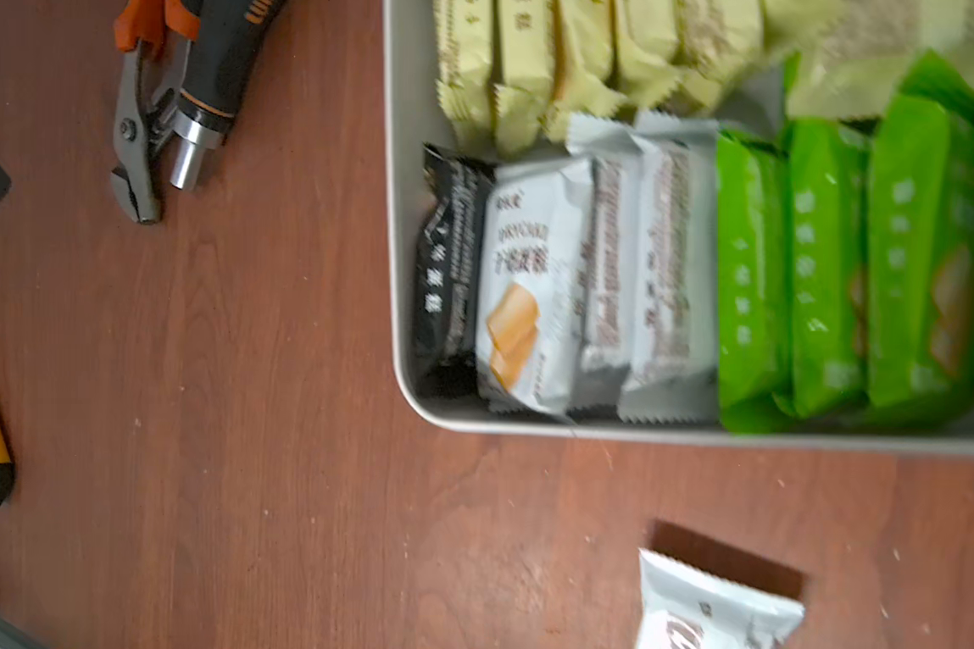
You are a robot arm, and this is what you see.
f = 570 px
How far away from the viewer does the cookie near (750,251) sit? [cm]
approximately 15.3 centimeters
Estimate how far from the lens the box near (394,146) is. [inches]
approximately 7.6 inches
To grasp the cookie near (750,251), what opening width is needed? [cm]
approximately 1.9 centimeters
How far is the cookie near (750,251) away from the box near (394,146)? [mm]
approximately 119 millimeters
